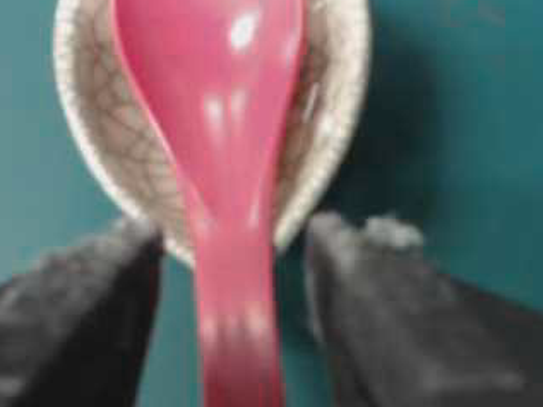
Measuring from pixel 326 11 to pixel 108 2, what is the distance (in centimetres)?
4.4

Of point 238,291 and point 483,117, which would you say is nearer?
point 238,291

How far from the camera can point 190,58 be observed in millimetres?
216

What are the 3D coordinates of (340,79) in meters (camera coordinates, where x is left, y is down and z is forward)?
(-0.013, -0.023, 0.211)

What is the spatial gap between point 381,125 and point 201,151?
51 millimetres

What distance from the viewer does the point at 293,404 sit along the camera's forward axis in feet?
0.68

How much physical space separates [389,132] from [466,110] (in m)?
0.02

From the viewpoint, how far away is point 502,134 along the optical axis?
23.2 cm

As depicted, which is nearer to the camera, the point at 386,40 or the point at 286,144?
the point at 286,144

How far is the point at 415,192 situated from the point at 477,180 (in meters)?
0.01

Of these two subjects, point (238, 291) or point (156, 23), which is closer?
point (238, 291)

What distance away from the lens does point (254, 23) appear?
218 millimetres

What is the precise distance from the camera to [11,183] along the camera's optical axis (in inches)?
9.33

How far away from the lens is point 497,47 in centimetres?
24.3

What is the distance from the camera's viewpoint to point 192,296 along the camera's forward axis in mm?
220

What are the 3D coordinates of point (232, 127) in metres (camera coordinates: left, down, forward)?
(0.007, -0.014, 0.203)

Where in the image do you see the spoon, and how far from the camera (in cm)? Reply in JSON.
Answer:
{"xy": [211, 38], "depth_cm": 21.8}

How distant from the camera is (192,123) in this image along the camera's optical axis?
0.672ft
